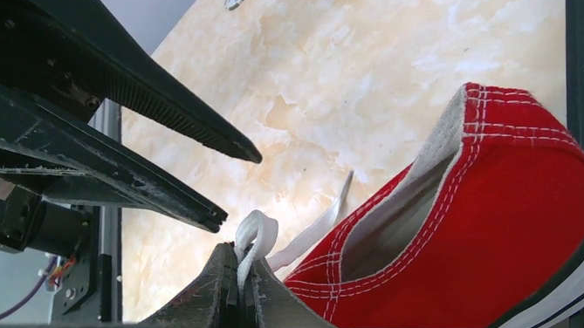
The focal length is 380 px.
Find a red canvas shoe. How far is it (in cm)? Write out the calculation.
Pixel: (475, 249)
Opposite edges: (395, 178), (553, 323)
Size in pixels = √((553 - 395)² + (323 - 178)²) = 214 px
Physical size ≈ 7.4 cm
Depth = focal length × physical size / size in pixels = 380 × 7.4 / 214 = 13.1 cm
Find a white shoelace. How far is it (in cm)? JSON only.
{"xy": [257, 232], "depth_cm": 11.7}
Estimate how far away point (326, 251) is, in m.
0.15
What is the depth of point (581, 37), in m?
0.16
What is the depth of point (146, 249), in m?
0.40
